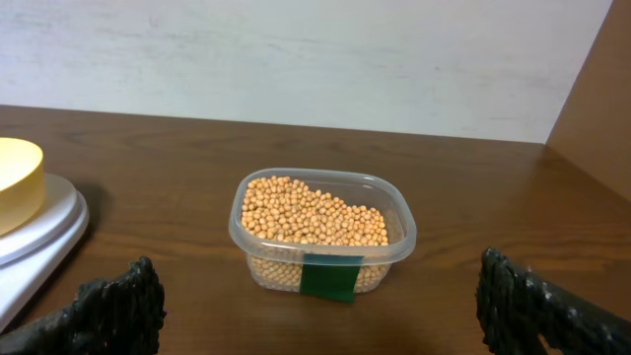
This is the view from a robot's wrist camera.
Would a sideways shift to the camera's right take the gripper toward or away from the yellow scoop at x=23, y=193? Answer: away from
If the gripper's shell got scuffed by the yellow scoop at x=23, y=193, which side, left or right in the camera's view, would the scuff least likely be on? Answer: right
Would swinging the camera left bring the white scale at x=35, y=246 closer to the middle of the image? Answer: yes
